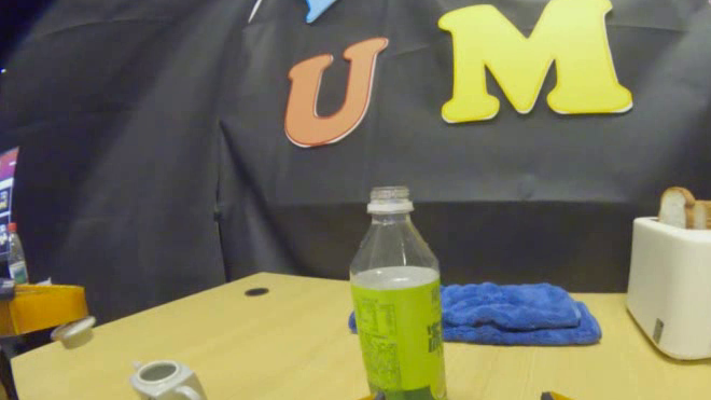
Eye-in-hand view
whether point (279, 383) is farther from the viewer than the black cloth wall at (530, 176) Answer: no
